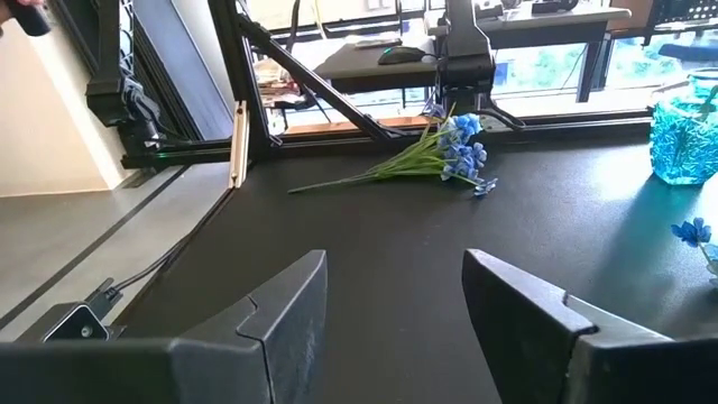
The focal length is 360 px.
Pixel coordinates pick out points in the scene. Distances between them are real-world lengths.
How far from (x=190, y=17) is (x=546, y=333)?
3383mm

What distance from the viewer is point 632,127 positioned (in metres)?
0.56

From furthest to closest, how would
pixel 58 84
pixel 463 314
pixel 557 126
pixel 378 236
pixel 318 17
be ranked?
pixel 318 17
pixel 58 84
pixel 557 126
pixel 378 236
pixel 463 314

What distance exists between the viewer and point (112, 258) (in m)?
1.89

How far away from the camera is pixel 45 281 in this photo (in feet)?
5.91

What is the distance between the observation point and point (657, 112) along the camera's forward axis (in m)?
0.44

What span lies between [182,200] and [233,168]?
2082 mm

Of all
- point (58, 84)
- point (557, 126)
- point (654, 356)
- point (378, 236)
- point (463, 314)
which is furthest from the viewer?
point (58, 84)

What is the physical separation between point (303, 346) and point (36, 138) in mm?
3262

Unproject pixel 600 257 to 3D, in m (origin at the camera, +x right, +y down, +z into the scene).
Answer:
(0.224, 0.052, 0.346)

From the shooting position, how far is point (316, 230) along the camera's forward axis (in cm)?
43.9

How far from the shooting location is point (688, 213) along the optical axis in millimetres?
389

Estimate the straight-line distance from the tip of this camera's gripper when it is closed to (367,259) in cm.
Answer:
27.7

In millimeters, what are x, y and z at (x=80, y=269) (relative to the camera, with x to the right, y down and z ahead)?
(-1464, 342, 1850)

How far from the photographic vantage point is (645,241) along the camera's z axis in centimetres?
35.8

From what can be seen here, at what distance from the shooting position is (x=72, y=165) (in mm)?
2549

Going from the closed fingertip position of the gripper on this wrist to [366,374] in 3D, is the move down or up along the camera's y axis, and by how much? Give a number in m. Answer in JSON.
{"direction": "down", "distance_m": 0.108}

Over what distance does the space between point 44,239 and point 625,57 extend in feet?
14.10

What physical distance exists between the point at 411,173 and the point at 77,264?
2121mm

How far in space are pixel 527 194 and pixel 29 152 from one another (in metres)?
3.26

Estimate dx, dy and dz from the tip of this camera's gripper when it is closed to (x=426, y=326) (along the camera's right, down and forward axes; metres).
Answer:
(0.040, 0.083, 0.192)

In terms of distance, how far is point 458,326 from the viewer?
0.977 feet

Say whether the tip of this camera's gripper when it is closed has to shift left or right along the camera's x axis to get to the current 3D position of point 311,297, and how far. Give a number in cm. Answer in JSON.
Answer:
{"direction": "left", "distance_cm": 2.3}

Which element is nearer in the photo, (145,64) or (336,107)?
(336,107)

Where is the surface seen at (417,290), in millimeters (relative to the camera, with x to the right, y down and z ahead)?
(48, 80, 338)

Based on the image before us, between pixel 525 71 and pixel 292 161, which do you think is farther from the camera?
pixel 525 71

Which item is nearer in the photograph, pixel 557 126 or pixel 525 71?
pixel 557 126
